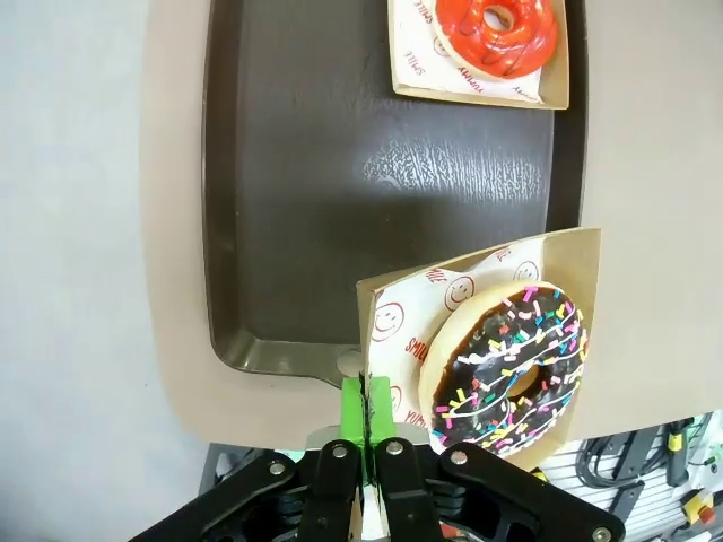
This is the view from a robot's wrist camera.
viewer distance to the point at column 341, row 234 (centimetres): 31.7
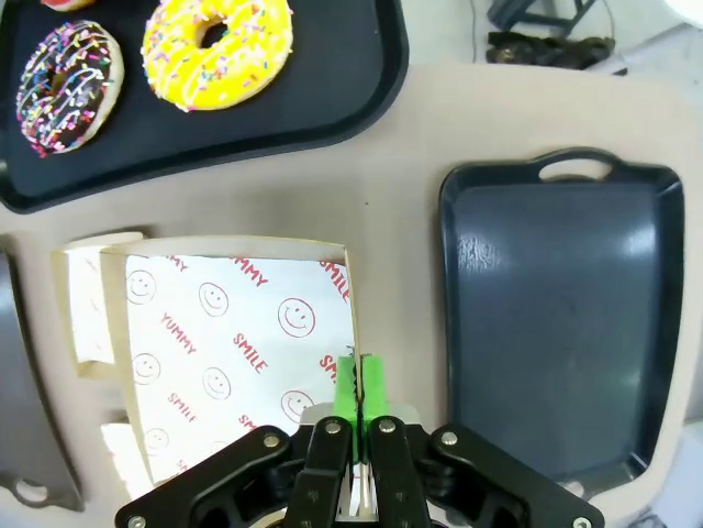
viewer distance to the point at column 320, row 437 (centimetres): 10.2
